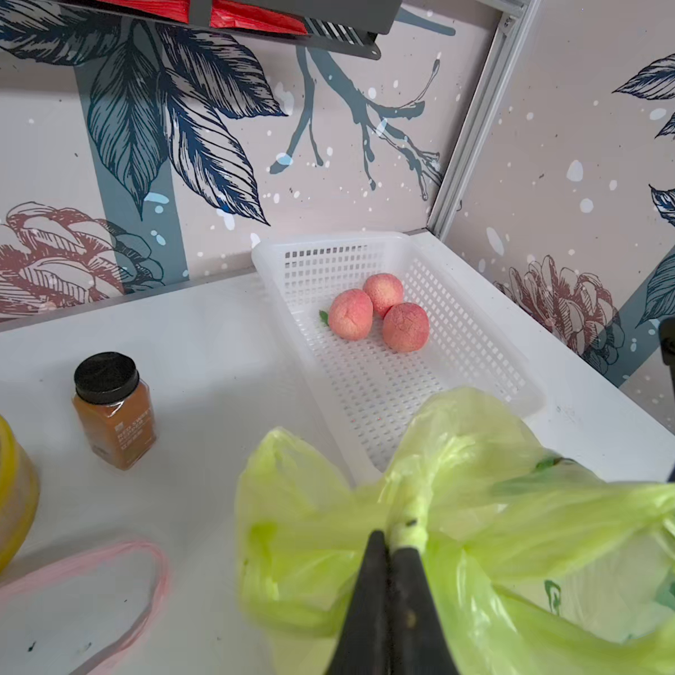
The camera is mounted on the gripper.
- Let me know the depth of the brown spice jar. (in centimeters) A rough figure will do. Spell it out.
- Thirty-one centimetres
- Length of the brown spice jar (longest side) in centimeters? A rough figure will do. Spell it out.
- Eleven centimetres
